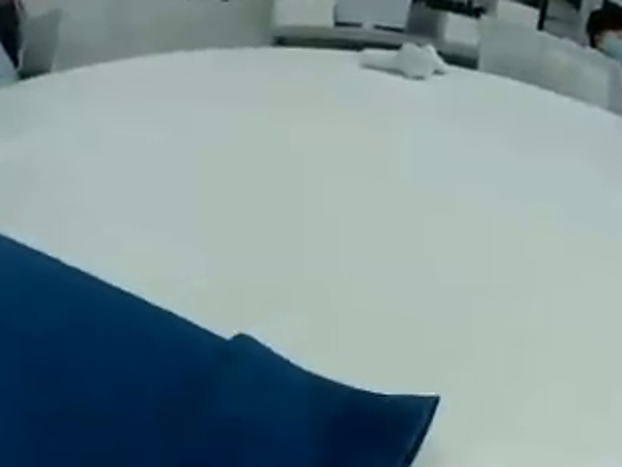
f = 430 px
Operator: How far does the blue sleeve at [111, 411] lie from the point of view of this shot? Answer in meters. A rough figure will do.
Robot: 0.14 m
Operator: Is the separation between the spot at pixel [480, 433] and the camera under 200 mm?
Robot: Yes
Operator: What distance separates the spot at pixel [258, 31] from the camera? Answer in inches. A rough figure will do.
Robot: 93 in
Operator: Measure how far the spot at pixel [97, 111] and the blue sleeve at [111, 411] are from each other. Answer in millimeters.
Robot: 481 mm
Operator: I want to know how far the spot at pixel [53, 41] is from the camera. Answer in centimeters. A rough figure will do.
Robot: 171 cm
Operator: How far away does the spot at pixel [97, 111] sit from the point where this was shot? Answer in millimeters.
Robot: 507 mm
